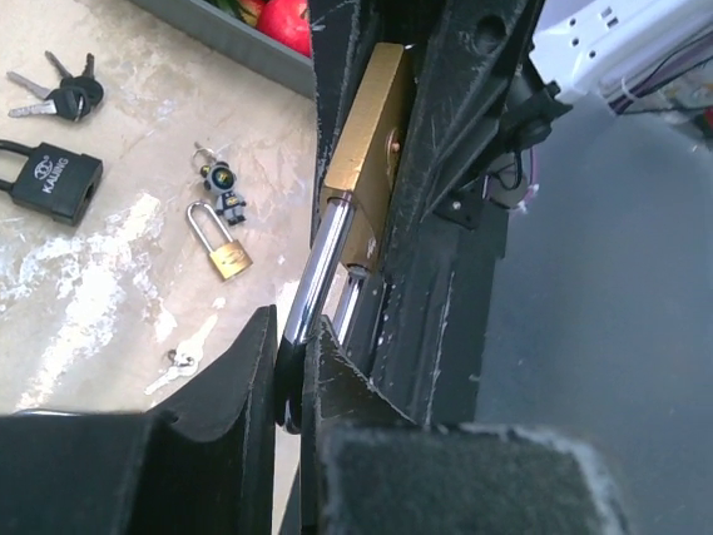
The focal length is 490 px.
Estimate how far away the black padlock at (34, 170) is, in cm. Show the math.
Real size ≈ 5.3 cm
Endpoints: (19, 205), (46, 143)
Apparent size = sqrt((46 - 19)^2 + (205 - 143)^2) = 68 px
Distance from the camera = focal length * real size / apparent size = 490 * 5.3 / 68 = 38.2 cm
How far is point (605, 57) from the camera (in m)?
0.41
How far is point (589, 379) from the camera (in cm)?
52.8
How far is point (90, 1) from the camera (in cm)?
47.0
